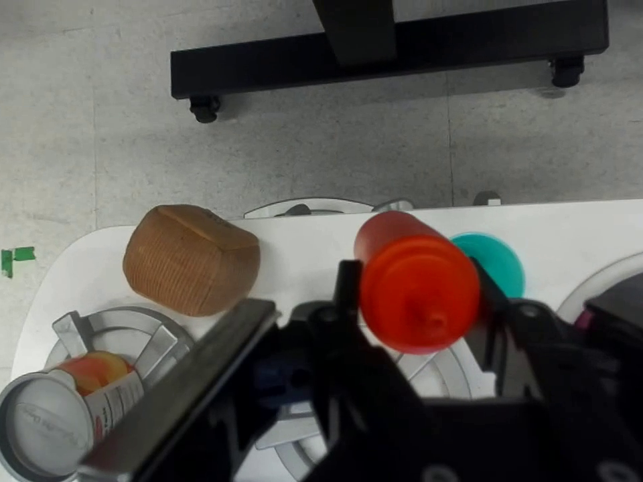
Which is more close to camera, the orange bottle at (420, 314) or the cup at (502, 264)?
The orange bottle
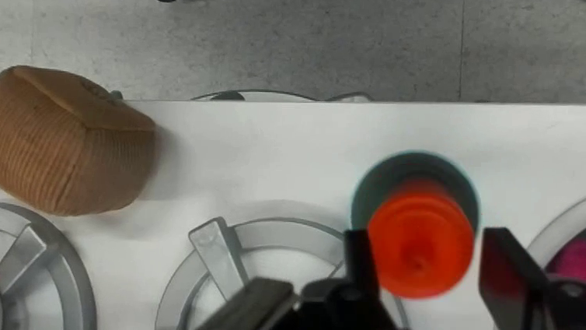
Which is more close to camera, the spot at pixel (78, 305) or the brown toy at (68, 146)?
The brown toy at (68, 146)
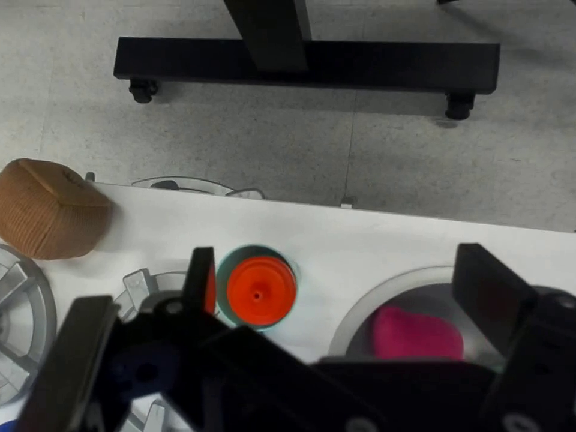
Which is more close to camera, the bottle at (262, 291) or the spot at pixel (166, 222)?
The bottle at (262, 291)
